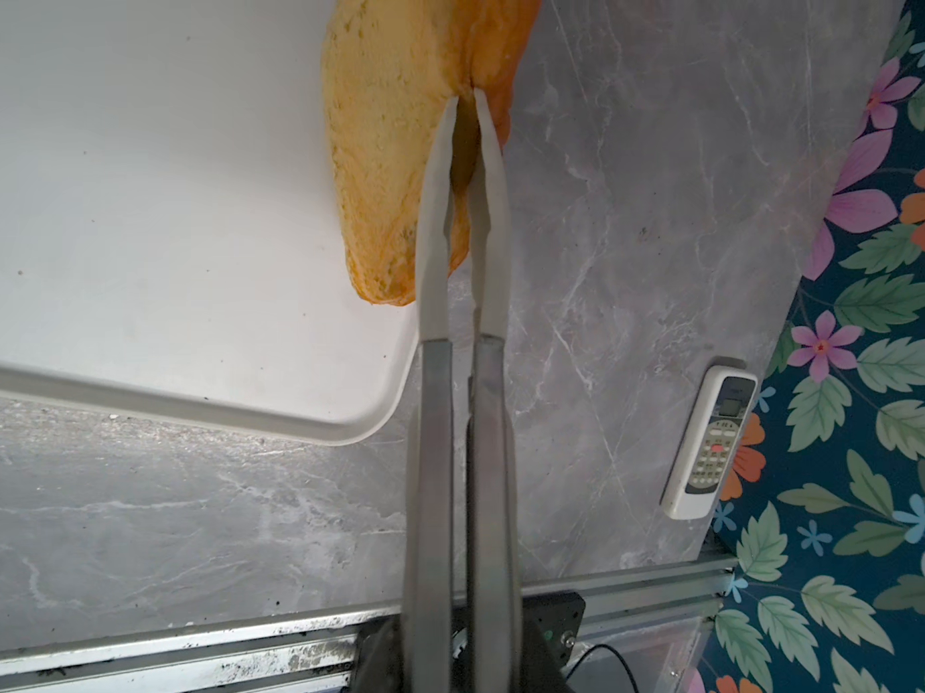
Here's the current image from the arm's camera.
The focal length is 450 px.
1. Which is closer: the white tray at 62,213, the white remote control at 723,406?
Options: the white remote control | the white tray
the white tray
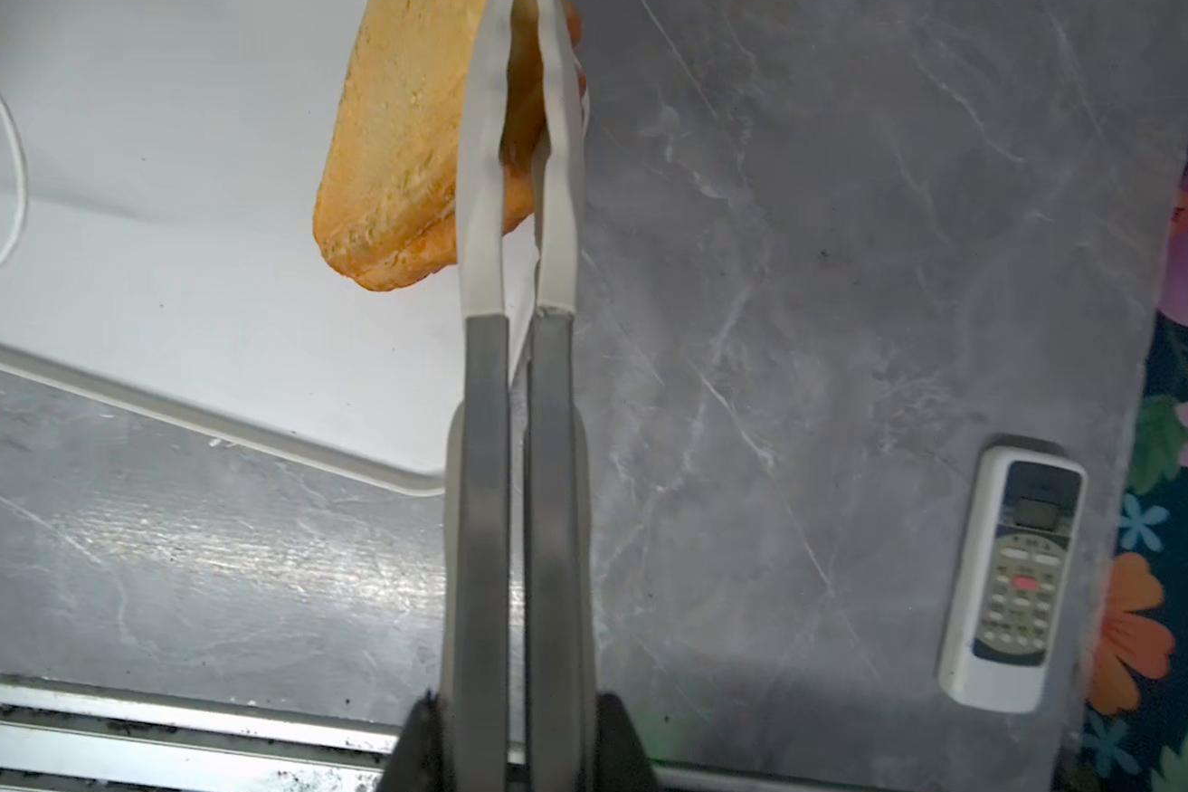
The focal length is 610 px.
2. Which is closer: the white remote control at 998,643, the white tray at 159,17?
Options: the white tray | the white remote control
the white tray
